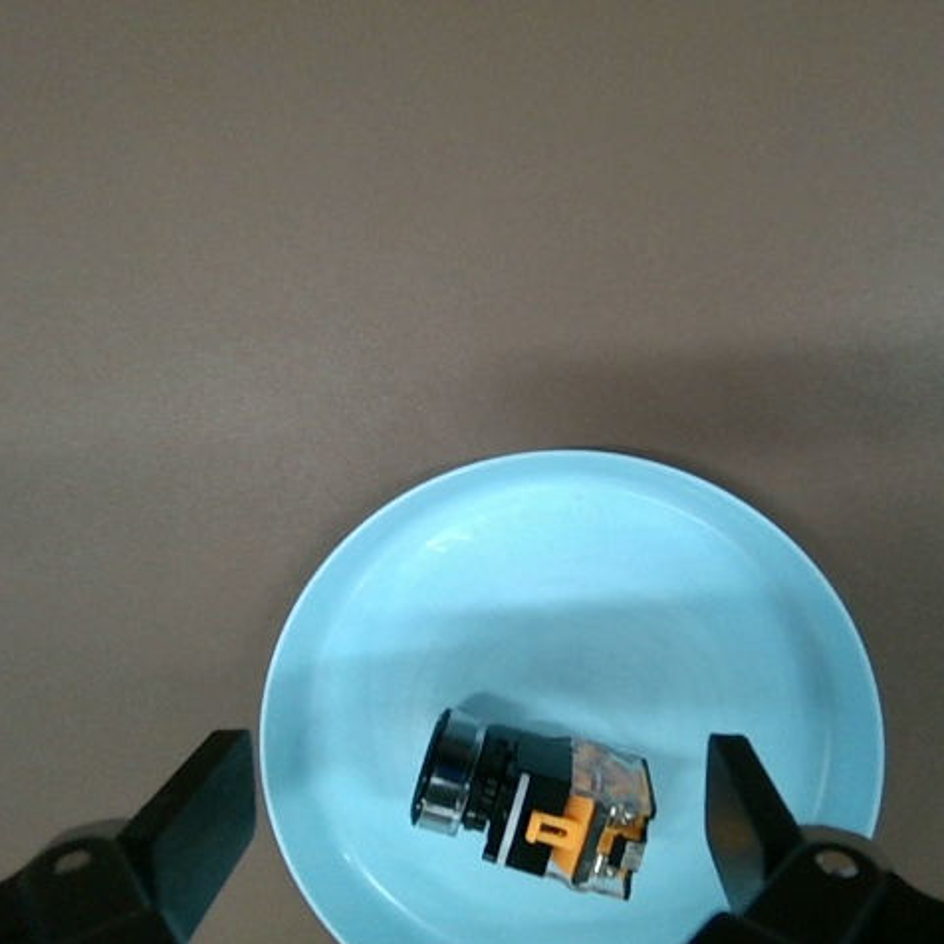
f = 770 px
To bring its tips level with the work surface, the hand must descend 8.1 centimeters.
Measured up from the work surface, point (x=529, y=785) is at 3.3 centimeters.
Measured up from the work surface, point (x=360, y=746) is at 0.0 centimeters.
